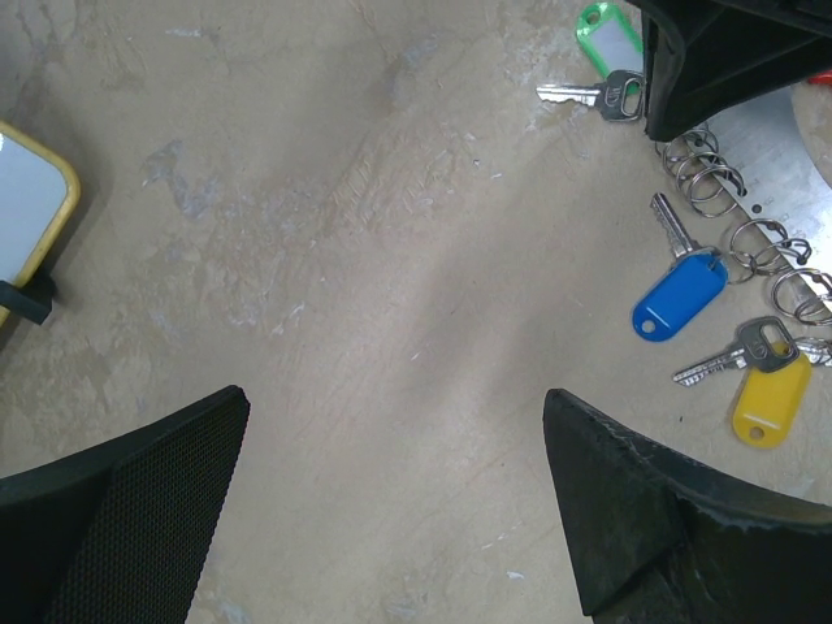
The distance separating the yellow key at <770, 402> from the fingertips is 7 inches.
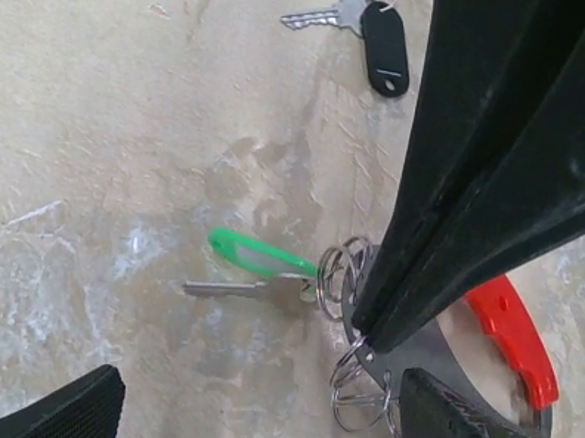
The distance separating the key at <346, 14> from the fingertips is 8 inches.
